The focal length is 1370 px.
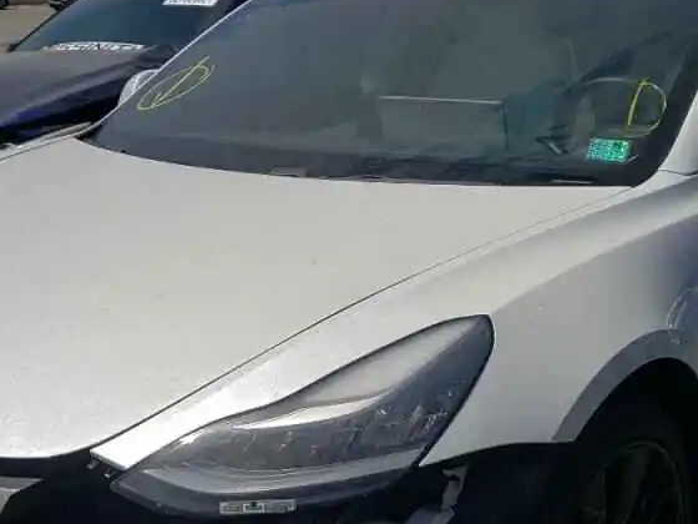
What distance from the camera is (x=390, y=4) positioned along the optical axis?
151 inches

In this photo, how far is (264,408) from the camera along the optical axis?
85.6 inches

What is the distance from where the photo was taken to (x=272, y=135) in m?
3.39

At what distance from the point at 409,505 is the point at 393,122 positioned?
1.41 m

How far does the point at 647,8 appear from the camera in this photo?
3482 mm

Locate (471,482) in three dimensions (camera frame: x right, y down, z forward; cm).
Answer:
(20, 36, 221)

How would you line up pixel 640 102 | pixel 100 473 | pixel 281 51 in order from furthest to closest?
pixel 281 51, pixel 640 102, pixel 100 473

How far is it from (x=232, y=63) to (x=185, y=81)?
5.9 inches

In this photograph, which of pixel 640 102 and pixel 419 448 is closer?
pixel 419 448

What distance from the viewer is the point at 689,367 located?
2.75 m

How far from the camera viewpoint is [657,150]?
10.1 feet

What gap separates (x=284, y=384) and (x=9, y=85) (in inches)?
229

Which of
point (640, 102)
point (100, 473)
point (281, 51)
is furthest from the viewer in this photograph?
point (281, 51)

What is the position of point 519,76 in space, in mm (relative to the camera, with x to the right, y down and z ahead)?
(410, -444, 3389)

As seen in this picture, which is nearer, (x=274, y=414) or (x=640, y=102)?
(x=274, y=414)

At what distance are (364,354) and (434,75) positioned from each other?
1.39 meters

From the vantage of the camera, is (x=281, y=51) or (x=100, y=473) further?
(x=281, y=51)

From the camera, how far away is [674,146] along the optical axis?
10.1 ft

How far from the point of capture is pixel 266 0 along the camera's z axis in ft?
13.8

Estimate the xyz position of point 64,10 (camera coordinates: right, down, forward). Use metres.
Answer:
(-1.95, -1.71, 9.51)

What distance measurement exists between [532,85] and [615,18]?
0.30 m

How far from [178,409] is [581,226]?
98 centimetres

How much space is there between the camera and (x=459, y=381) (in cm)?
226
